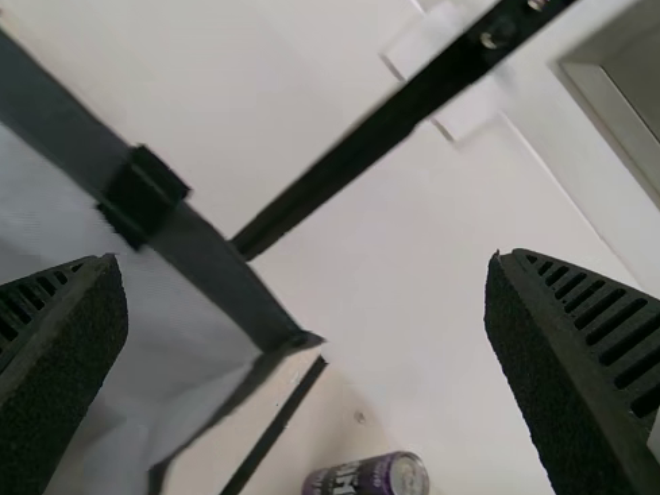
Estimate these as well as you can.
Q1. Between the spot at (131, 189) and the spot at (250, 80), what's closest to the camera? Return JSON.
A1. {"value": "spot at (131, 189)"}

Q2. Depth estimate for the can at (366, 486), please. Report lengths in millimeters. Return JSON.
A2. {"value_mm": 544}

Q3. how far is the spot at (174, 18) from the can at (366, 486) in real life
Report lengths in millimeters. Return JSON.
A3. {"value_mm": 522}

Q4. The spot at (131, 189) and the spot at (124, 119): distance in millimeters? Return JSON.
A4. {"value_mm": 512}

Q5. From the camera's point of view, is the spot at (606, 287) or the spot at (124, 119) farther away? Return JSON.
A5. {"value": "spot at (124, 119)"}

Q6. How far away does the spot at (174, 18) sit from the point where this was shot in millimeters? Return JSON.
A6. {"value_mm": 548}

